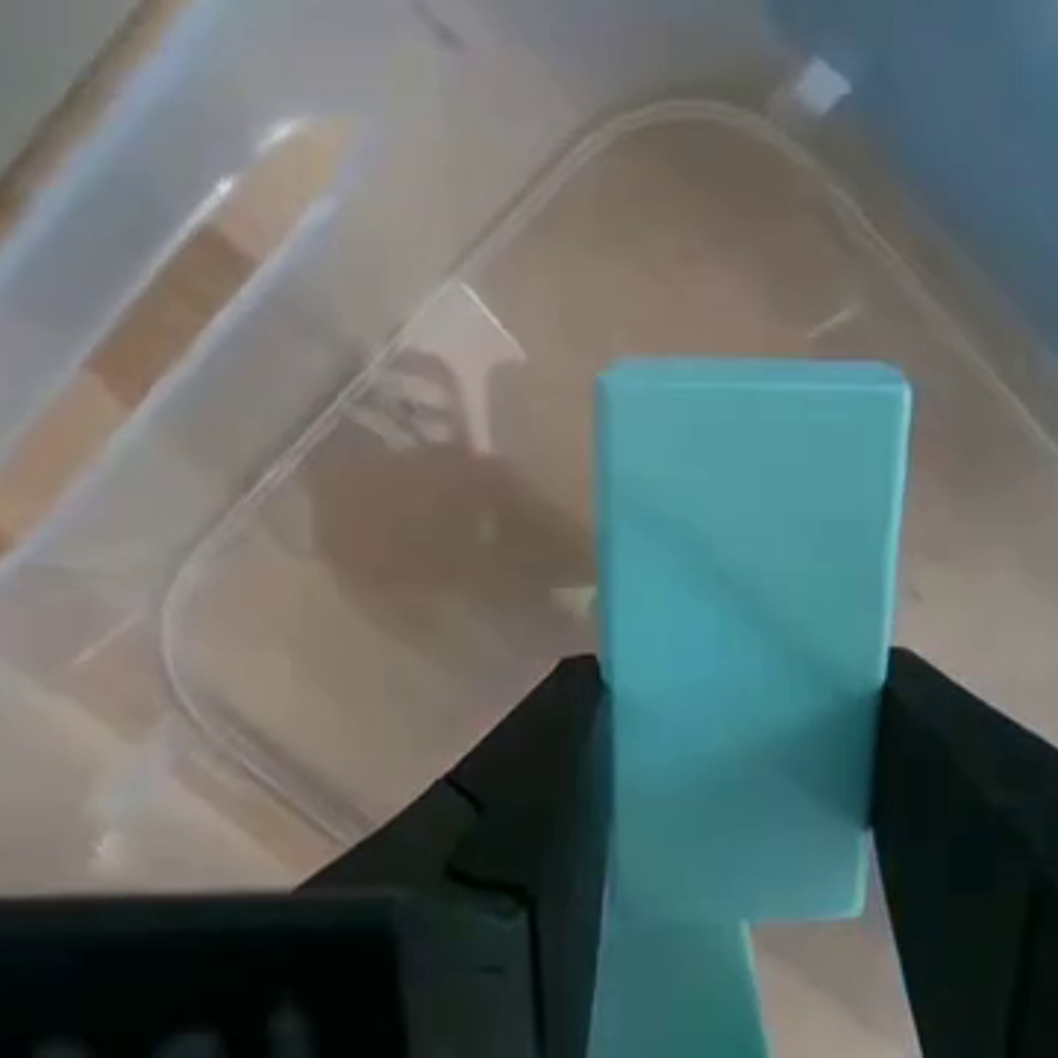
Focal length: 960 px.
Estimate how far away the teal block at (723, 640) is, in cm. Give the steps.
Actual size: about 2.8 cm
Endpoints: (603, 640), (889, 640)
Apparent size = 889 - 603 = 286 px
Depth = focal length * actual size / apparent size = 960 * 2.8 / 286 = 9.4 cm
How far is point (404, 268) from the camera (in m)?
0.131
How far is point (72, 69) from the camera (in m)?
0.124
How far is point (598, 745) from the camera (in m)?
0.087
